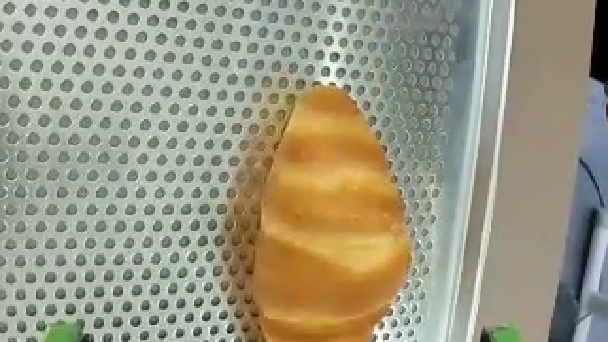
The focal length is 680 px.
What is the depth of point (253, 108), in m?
0.293
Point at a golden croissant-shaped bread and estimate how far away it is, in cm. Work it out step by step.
Location: (335, 242)
Endpoints: (258, 240), (410, 258)
Size in the image = sqrt((410 - 258)^2 + (258 - 240)^2) = 153 px
Actual size: about 6.5 cm
Distance from the camera = focal length * actual size / size in the image = 680 * 6.5 / 153 = 28.9 cm
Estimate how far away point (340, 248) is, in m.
0.266
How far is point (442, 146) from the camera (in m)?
0.342
